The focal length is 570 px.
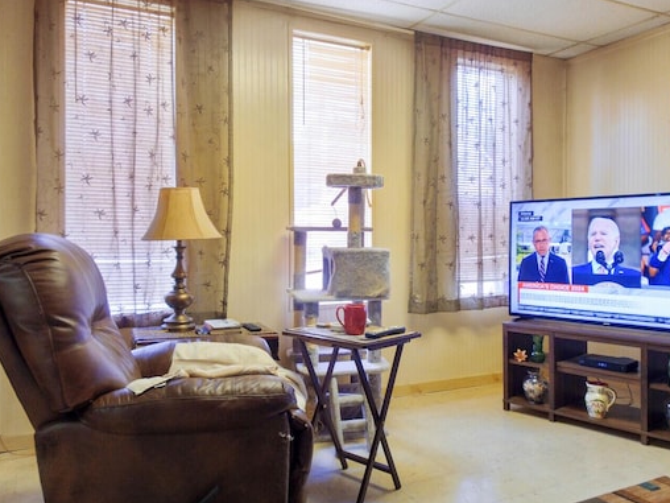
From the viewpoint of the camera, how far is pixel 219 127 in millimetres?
3297

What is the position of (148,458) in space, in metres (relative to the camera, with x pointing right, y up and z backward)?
(-0.56, -0.62, -1.75)

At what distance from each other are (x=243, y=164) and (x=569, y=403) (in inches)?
96.1

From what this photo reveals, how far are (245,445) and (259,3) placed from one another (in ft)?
8.75

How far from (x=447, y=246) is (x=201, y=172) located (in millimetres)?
1733

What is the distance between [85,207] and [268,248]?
103 cm

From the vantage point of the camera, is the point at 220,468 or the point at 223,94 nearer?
the point at 220,468

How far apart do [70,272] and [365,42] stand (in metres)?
2.64

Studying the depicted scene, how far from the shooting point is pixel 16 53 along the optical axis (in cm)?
298

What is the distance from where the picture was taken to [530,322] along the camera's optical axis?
3.49m

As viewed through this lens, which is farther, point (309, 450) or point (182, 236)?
point (182, 236)

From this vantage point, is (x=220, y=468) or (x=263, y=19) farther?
(x=263, y=19)

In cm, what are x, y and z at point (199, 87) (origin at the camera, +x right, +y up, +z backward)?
(-76, 92, -325)

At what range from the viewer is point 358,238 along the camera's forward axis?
10.7ft

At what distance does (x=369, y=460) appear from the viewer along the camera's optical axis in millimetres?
2338

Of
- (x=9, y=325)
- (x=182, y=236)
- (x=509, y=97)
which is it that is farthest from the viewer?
(x=509, y=97)

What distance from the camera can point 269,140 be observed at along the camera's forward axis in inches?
138

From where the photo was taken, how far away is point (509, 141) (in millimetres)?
4158

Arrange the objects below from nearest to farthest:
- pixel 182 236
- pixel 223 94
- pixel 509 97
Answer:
pixel 182 236 < pixel 223 94 < pixel 509 97

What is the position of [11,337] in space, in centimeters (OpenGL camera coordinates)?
(-93, -25, -169)

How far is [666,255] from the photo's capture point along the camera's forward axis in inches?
115

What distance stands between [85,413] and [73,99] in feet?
6.26

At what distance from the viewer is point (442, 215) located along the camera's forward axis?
12.9 ft
